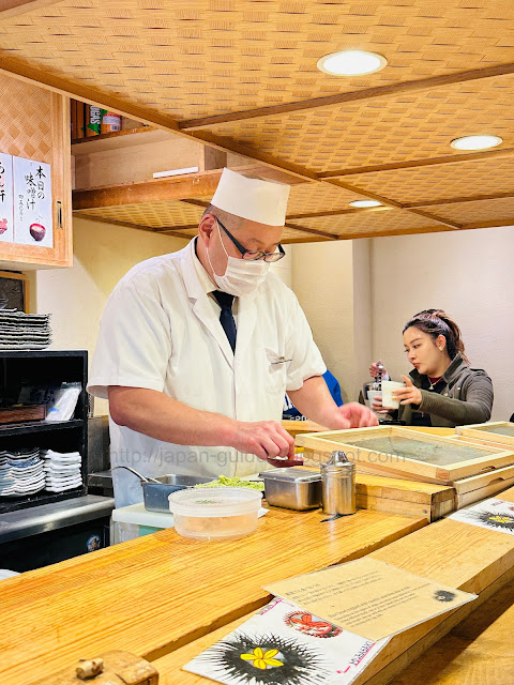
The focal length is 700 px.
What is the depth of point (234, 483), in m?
1.92
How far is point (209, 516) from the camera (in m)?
1.56
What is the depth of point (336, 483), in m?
1.78
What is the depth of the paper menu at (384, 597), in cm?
116.9
